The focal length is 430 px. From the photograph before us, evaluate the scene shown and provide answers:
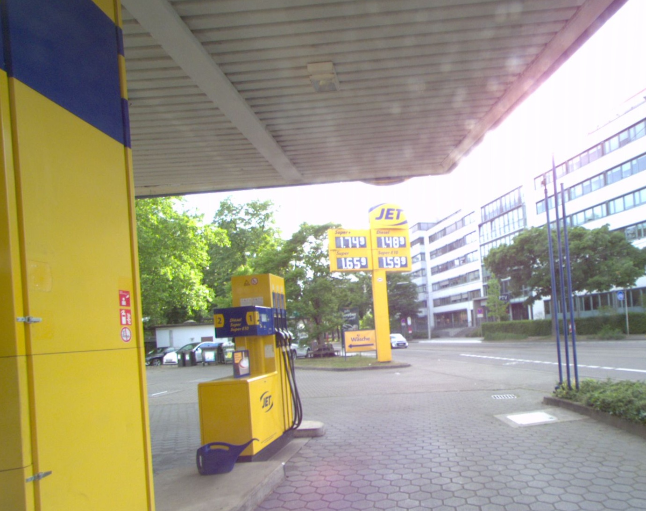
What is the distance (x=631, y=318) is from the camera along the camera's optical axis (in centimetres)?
2766

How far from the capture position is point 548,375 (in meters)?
13.2

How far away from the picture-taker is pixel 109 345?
2832 mm

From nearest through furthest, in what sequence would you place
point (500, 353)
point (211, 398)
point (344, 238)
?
point (211, 398) → point (344, 238) → point (500, 353)

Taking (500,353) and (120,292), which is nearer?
(120,292)

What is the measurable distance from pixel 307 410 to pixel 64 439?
25.9 ft

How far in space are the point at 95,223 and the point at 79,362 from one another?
2.70 feet

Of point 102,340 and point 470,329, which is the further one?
point 470,329

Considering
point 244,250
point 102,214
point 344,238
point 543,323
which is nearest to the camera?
point 102,214

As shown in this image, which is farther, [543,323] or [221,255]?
[221,255]

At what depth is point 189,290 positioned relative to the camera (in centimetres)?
4188

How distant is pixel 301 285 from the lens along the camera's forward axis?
2797 cm

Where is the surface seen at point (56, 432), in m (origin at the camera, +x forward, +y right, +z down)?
(2.38, -1.31, 0.91)

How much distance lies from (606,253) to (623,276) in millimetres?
2882

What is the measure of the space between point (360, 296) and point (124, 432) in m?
73.4

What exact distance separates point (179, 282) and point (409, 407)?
3237 centimetres

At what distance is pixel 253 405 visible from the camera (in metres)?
4.90

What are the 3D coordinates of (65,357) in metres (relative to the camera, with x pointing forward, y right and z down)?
(2.52, -1.31, 0.56)

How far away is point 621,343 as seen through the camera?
2170 centimetres

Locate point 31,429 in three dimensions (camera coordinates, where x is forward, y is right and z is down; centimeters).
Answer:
(225, -134, 84)

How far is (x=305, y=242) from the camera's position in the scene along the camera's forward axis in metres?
27.7

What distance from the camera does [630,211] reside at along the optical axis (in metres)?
36.9

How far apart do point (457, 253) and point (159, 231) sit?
47.2m
